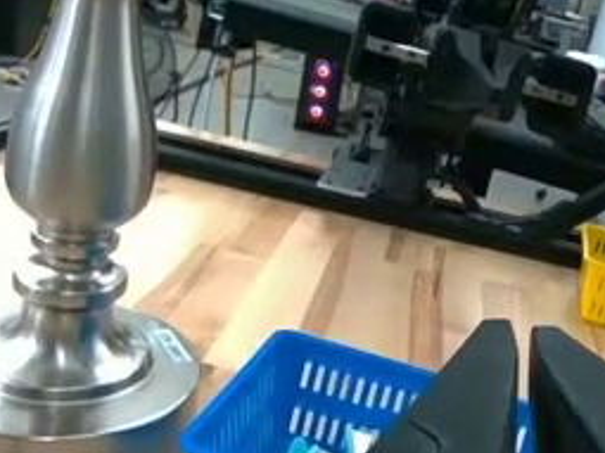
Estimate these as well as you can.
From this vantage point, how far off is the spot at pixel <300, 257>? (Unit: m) 0.654 metres.
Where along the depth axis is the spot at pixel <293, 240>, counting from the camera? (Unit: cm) 68.7 centimetres.
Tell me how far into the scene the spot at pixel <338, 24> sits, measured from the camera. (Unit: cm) 123.5 centimetres.
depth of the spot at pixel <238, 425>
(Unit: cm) 35.4 centimetres.
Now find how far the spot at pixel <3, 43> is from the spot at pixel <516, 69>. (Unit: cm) 385.3 centimetres.
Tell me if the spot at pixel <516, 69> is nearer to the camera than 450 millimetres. No.
